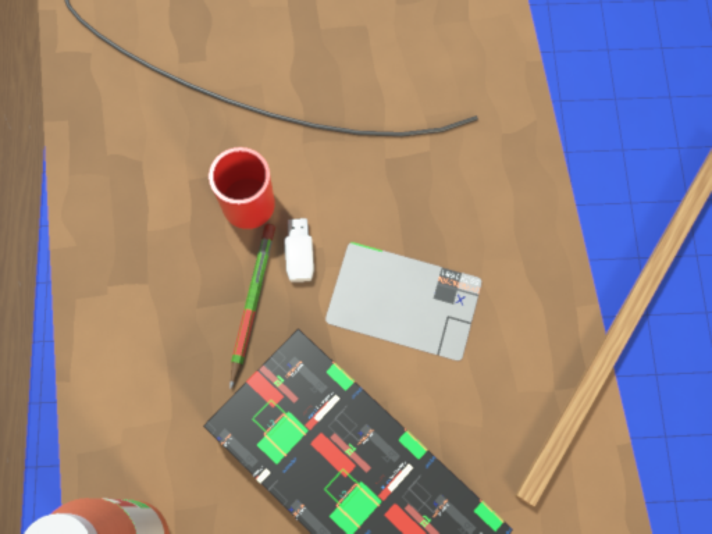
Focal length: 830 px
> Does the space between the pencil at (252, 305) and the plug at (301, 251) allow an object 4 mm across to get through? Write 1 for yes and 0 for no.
1
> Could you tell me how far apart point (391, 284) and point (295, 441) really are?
118 mm.
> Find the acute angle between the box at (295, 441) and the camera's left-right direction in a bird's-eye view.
43°.
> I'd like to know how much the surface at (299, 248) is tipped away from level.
0°.
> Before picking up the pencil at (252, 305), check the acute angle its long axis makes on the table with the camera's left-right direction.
79°.
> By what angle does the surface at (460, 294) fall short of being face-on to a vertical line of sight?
0°.
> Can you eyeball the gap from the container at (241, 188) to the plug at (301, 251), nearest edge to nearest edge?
12 mm.
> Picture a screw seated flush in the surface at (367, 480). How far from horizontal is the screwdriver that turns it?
90°.
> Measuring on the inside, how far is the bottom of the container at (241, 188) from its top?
42 mm.
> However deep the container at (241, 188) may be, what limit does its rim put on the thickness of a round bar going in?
31 mm.
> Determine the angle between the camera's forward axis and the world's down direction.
16°.
